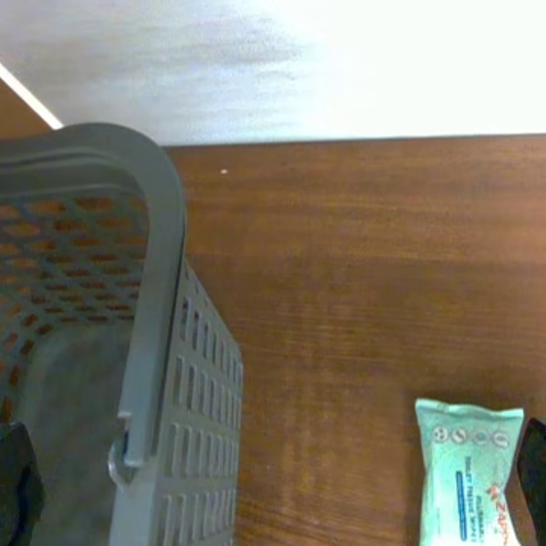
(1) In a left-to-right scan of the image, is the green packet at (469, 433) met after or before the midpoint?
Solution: After.
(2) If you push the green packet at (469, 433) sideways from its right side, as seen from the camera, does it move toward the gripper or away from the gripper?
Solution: Toward the gripper.
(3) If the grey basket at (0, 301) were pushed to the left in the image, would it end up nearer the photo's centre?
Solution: No.
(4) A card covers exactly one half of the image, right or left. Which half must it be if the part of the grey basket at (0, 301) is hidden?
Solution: Left.
